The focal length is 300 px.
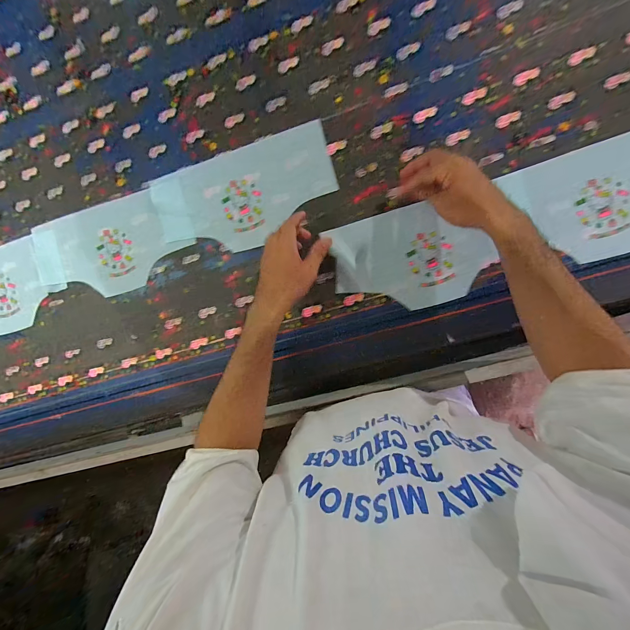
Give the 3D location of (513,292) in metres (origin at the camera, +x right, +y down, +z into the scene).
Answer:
(0.267, -0.031, 0.401)

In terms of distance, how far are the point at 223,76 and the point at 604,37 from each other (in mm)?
592

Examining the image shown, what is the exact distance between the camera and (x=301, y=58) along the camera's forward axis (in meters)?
0.499

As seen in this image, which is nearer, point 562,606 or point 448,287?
point 562,606

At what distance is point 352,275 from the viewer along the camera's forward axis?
50.9 centimetres

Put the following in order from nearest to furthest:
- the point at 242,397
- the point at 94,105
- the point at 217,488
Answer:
the point at 217,488 → the point at 242,397 → the point at 94,105

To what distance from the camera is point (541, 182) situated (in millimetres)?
457

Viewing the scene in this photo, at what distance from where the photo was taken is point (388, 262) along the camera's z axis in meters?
0.504

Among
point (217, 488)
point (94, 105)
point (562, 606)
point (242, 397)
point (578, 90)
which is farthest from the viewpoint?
point (94, 105)

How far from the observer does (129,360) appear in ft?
1.923

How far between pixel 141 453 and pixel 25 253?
57.5cm

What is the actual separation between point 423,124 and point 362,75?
0.127 m

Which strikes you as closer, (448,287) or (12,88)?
(448,287)

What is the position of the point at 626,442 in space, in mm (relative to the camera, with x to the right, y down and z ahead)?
(265, 108, 253)

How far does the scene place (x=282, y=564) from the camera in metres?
0.213

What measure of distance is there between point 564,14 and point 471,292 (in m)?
0.430

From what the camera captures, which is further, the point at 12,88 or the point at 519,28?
the point at 12,88

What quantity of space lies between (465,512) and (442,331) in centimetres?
33.1

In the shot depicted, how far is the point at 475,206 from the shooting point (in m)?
0.379

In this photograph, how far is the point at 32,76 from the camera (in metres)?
0.571

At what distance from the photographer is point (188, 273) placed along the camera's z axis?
559 millimetres

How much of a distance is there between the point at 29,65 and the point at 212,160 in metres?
0.416

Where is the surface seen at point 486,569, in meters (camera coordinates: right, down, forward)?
(0.106, 0.157, 0.184)
